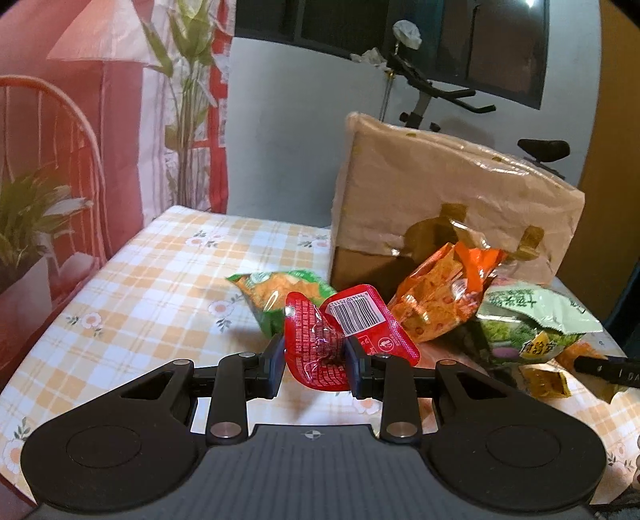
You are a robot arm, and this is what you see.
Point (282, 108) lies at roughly 119.0 cm from the camera.
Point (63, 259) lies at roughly 32.2 cm from the camera.
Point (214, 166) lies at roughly 76.7 cm from the camera.
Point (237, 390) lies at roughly 7.7 cm from the camera.
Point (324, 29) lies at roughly 121.2 cm from the camera.
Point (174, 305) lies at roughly 33.4 cm from the camera.
